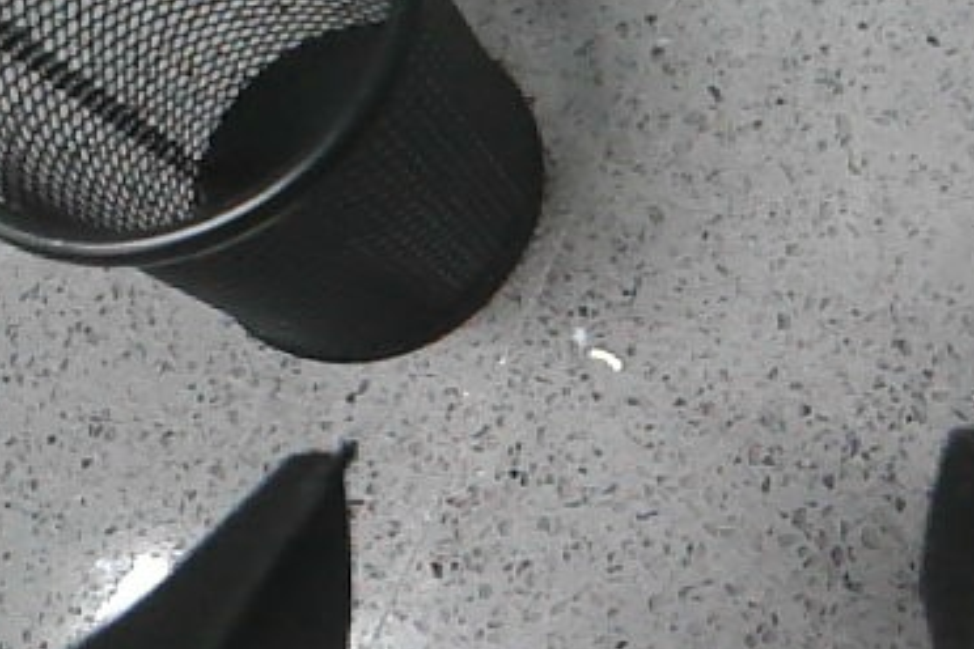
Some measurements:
(1) what's the side-to-side gap from the fingers to the bucket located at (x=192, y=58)
Answer in cm. Answer in a sentence.
Solution: In the left-right direction, the bucket is displaced from the claw by 9.7 cm left.
(2) Measured only along the gripper's pointing direction, how far away from the fingertips is the bucket? Answer in cm. Answer in a sentence.
Solution: Depth-wise, along the approach, the bucket lies in front of the fingers by 17.5 cm.
